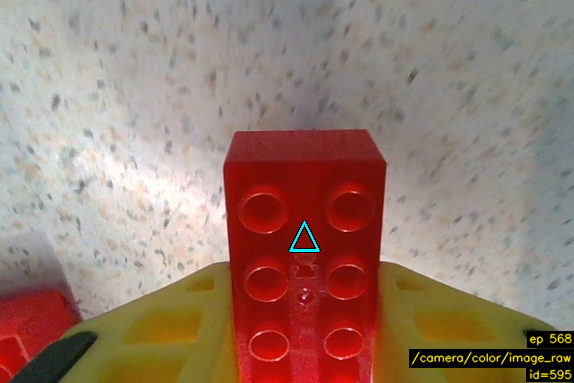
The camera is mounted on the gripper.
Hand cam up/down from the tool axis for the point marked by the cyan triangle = Up
